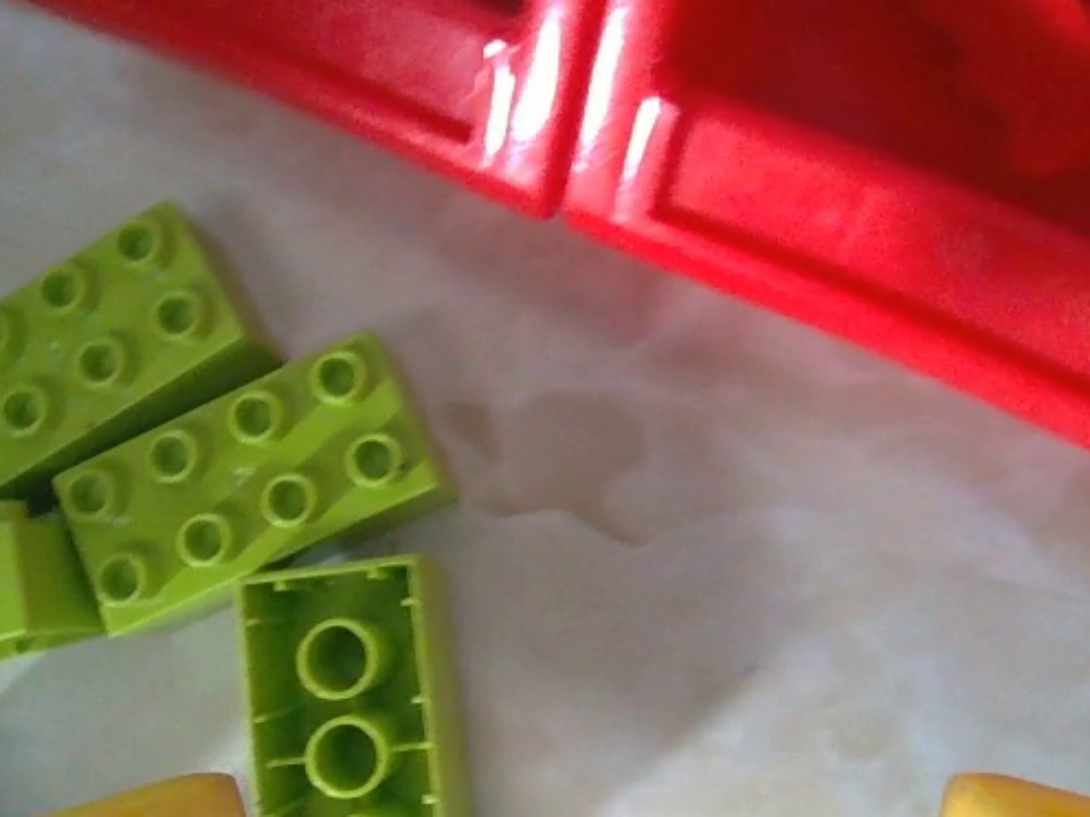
Is the lime brick near column 317, row 451 closer to the image's left edge than to its right edge? -> Yes
Put a dot at the midpoint of the lime brick near column 317, row 451 and the green brick near column 128, row 334: is the lime brick near column 317, row 451 to the dot's right or left? -> Right
